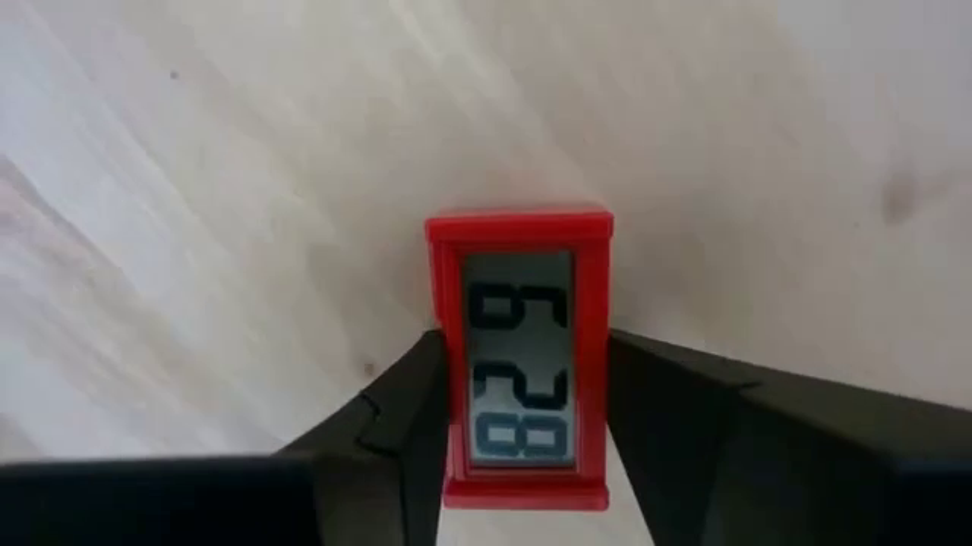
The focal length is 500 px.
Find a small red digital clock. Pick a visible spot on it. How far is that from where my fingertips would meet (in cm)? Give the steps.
Where the fingertips would meet: at (533, 357), depth ≈ 10.9 cm
Small red digital clock: at (518, 260), depth ≈ 9.4 cm
Forward = object depth - fingertip depth = 9.4 - 10.9 = -1.5 cm
Right of the fingertips ≈ -0.4 cm
Down from the fingertips ≈ -2.1 cm
Straight-line distance = √(forward² + right² + down²) = √((-1.5)² + (-0.4)² + (-2.1)²) = 2.6 cm
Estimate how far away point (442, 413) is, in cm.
8.6
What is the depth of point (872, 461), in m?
0.04
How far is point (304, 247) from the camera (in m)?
0.11
